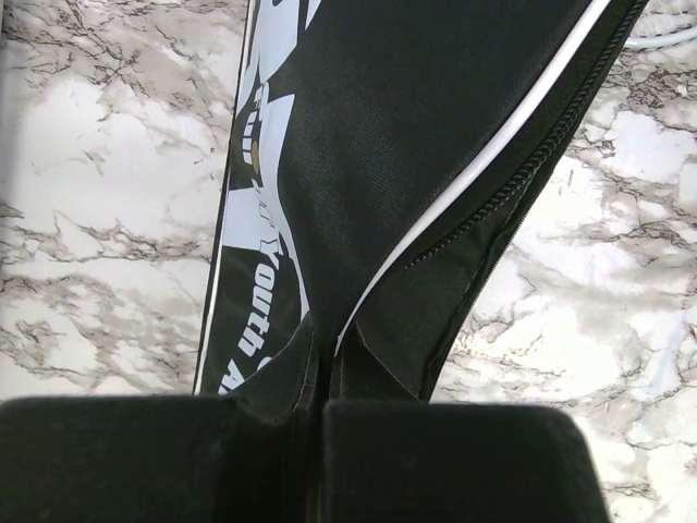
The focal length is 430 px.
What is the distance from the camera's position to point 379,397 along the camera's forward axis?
78 mm

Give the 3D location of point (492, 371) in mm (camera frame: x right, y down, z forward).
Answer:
(104, 77, 313)

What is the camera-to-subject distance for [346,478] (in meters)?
0.03

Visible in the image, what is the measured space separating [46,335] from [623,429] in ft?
1.44

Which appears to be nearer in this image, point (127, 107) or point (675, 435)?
point (127, 107)

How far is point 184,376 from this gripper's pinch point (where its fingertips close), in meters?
0.21

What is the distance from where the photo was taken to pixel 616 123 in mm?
280

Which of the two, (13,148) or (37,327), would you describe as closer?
(13,148)

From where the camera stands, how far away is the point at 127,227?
296 millimetres

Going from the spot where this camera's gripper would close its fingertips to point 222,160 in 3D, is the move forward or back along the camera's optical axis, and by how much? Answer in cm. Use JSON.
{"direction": "forward", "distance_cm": 13.8}

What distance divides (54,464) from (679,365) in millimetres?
388

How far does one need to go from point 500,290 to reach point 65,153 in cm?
31.4

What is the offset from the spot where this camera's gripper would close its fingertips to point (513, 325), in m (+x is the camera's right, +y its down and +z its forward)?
(0.123, 0.023, 0.157)

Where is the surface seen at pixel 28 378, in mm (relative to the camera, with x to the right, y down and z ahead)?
(-243, 84, 317)

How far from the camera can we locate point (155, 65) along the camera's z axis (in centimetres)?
27.6

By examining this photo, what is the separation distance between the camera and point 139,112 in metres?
0.28

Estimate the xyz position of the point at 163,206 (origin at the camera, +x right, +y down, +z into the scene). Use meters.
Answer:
(-0.129, -0.042, 0.293)

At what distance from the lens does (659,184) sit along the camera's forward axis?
287mm

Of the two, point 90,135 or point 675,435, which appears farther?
point 675,435

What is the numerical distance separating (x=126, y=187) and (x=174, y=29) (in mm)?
108

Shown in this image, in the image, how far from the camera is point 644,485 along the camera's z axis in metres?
0.33

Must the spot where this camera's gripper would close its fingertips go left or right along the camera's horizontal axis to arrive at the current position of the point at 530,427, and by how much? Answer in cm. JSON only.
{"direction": "right", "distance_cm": 2.0}

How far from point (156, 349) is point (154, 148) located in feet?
0.47

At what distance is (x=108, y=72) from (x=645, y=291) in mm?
397

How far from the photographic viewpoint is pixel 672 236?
0.963 feet
